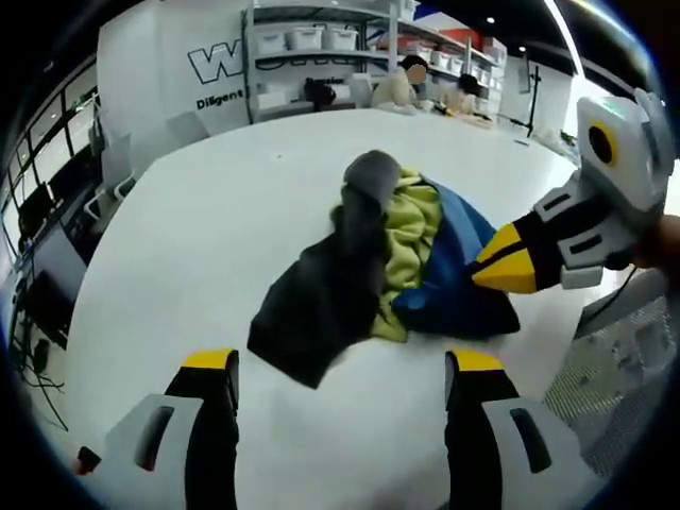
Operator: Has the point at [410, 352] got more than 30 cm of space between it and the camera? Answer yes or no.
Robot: No
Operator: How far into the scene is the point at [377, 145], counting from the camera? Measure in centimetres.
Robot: 51.7 cm
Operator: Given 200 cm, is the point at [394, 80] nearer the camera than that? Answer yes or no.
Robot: Yes
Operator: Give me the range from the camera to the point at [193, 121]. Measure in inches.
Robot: 54.2 in
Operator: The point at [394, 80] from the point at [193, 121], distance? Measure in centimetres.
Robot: 166.3 cm
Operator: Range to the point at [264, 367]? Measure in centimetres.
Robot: 15.2 cm
